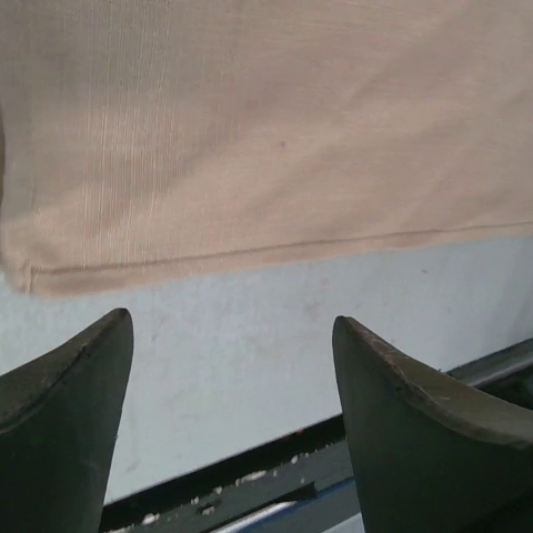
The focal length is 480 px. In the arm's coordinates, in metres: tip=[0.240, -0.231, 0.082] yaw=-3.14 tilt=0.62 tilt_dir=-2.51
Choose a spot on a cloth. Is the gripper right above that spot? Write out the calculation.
Cloth: at (215, 136)
Going straight down, the gripper lands at: (146, 233)
Offset right in the picture ≈ 0.034 m
Offset up in the picture ≈ 0.038 m
Picture right, in the arm's axes = (cos(yaw), sin(yaw)) = (cos(-3.14), sin(-3.14)) = (-1.000, -0.002)
Picture up, in the arm's axes = (-sin(yaw), cos(yaw)) = (0.002, -1.000)
Move = offset right × picture right + offset up × picture up = 0.034 × (-1.000, -0.002) + 0.038 × (0.002, -1.000) = (-0.034, -0.038) m
Goal = tip + move = (0.240, -0.231) + (-0.034, -0.038) = (0.206, -0.269) m
Length of the move = √((-0.034)² + (-0.038)²) = 0.051 m
Lined up (within 0.02 m)? 0.051 ≥ 0.02, so no
